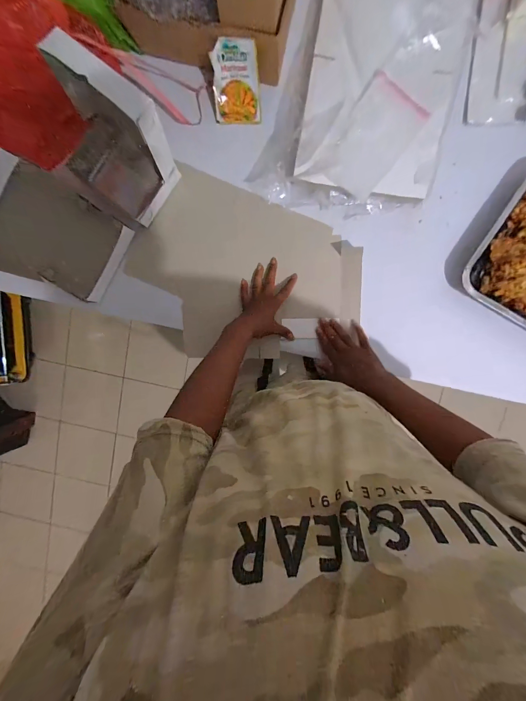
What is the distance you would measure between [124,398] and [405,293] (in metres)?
1.279

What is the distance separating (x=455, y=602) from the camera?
133 mm

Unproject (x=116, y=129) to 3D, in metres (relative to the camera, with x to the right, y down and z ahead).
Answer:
(-0.263, -0.397, 0.496)

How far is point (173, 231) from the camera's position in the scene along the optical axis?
1.742ft

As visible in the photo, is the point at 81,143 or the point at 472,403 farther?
the point at 472,403

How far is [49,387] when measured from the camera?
131.6 centimetres

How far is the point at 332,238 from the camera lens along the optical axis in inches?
20.77

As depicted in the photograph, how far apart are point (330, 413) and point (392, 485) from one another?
96 millimetres

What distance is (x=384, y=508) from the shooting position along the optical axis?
186 millimetres

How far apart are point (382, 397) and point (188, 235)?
0.463 m

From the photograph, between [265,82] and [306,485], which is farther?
[265,82]

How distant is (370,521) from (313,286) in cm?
43.9

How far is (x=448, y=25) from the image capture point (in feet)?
1.423

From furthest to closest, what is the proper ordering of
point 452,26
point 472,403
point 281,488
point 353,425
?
1. point 472,403
2. point 452,26
3. point 353,425
4. point 281,488

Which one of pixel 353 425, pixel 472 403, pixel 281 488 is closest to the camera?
pixel 281 488

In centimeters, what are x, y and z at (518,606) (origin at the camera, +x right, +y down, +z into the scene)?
(12.3, 12.4, 13.3)

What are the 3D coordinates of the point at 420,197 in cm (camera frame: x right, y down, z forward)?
(27.7, -27.0, 48.6)

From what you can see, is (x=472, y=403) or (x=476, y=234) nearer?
(x=476, y=234)

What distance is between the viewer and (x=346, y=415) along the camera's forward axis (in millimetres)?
295

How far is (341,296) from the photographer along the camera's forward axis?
542 millimetres

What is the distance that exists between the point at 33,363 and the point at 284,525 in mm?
1530

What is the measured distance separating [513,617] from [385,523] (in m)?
0.063

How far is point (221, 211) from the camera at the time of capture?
529mm
